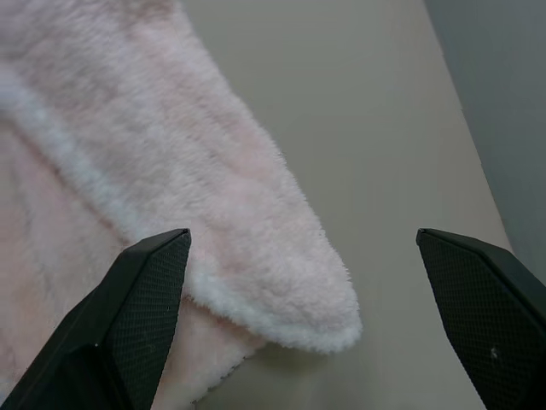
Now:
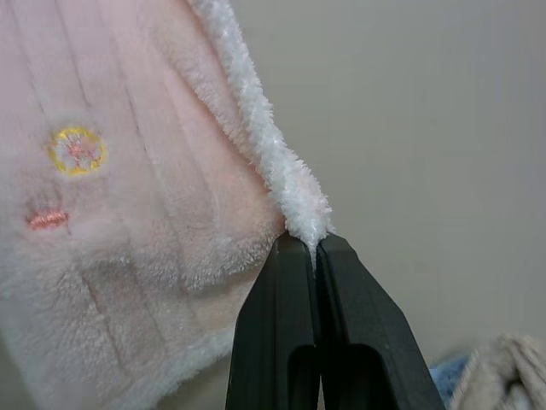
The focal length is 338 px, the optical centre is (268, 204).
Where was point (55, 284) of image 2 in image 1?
out of view
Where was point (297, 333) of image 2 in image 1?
on the gripper
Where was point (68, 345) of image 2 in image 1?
out of view
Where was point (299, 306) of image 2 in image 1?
on the gripper
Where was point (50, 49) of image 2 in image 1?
out of view
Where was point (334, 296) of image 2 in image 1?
on the gripper
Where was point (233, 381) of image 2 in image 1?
on the gripper
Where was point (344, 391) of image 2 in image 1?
on the gripper
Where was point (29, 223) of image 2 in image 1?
out of view
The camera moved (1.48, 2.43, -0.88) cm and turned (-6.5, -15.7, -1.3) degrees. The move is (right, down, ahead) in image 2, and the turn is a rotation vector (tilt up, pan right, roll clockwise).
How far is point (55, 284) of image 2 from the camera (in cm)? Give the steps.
In image 1: out of view, so can't triangulate
Depth ≈ 9.1 cm
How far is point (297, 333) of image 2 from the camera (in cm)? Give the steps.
In image 1: it moves with the camera, so can't triangulate
Depth ≈ 6.2 cm
